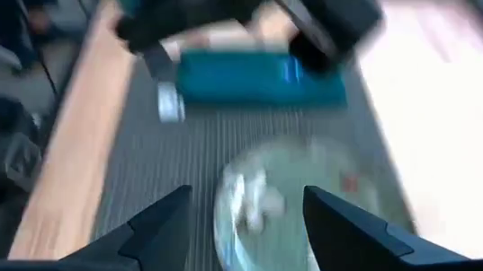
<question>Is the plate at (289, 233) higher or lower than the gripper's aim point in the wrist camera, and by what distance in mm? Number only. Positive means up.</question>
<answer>-141</answer>
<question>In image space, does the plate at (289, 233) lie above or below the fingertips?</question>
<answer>below</answer>
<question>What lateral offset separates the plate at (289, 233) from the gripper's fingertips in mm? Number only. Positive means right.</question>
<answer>+54</answer>
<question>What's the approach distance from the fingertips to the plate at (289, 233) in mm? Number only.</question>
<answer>176</answer>
